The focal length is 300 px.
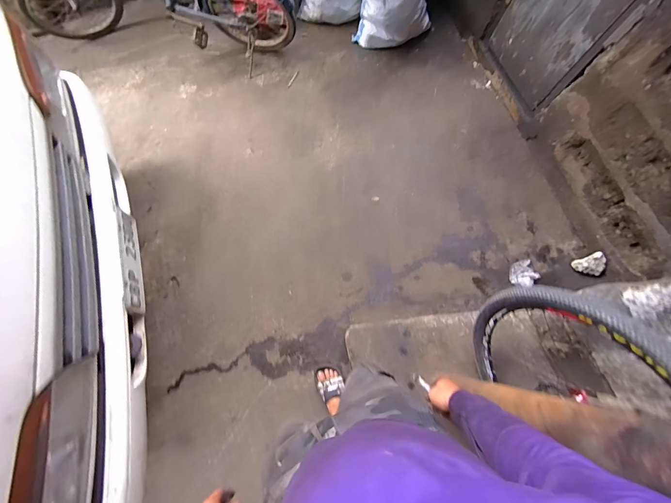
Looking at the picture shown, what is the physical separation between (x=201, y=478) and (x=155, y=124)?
1.764m

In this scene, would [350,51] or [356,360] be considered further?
[350,51]

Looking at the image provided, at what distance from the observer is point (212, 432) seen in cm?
127.2

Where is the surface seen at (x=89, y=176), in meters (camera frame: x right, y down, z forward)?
(-0.858, -0.262, 1.049)

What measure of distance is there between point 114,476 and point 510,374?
1.312m

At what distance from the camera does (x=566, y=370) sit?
3.635 ft

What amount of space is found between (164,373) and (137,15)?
2.295 meters

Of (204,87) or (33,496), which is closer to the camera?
(33,496)

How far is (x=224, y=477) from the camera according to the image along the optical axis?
124.3 centimetres

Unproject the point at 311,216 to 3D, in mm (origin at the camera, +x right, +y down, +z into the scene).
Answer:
(-123, -176, 1502)

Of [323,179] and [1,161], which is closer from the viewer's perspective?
[1,161]

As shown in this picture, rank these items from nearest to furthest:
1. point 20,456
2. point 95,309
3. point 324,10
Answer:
point 20,456, point 95,309, point 324,10

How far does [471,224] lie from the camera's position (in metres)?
1.528

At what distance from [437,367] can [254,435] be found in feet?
2.640

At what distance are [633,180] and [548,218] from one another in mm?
359

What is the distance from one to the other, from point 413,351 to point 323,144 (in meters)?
1.150

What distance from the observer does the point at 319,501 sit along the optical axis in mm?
297

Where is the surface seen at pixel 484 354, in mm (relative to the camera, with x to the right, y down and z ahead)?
(548, 379, 1102)

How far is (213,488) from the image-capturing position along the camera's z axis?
4.026 ft

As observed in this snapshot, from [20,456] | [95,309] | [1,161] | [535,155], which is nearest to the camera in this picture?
[20,456]

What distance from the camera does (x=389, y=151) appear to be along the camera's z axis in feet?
5.384

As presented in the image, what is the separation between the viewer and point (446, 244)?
1.491 m

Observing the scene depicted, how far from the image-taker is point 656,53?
101.2 cm
